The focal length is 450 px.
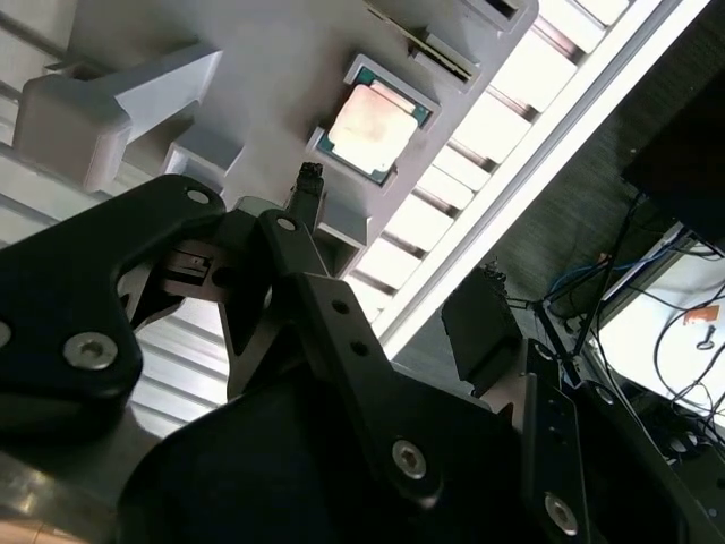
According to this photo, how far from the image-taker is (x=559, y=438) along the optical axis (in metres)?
0.083

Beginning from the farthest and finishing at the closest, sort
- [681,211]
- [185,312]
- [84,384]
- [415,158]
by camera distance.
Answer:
[681,211] > [185,312] > [415,158] > [84,384]

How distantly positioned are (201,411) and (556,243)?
1127mm

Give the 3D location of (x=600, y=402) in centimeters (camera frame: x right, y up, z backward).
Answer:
(5.8, -3.2, -10.7)

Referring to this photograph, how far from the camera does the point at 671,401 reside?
1471 mm

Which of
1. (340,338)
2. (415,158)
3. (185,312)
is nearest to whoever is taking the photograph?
(340,338)

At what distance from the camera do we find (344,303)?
8.8 centimetres

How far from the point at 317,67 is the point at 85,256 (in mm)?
214

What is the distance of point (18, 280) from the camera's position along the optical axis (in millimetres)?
64

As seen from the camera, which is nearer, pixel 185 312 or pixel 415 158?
pixel 415 158

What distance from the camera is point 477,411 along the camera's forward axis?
0.088m

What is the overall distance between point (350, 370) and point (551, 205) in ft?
4.137

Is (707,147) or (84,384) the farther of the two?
(707,147)

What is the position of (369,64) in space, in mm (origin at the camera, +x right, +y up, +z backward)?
(5, 111, -242)

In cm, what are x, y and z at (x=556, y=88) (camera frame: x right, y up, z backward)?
(11.7, 10.8, -26.6)

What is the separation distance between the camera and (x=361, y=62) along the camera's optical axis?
0.793 feet

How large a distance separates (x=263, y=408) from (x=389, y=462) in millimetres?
21

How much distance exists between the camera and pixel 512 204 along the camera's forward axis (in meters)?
0.306

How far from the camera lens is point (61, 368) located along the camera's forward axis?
56mm

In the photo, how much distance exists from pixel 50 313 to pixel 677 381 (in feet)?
5.656

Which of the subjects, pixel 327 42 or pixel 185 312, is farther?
pixel 185 312

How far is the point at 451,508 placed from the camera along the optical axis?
64mm

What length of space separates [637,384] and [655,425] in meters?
0.313
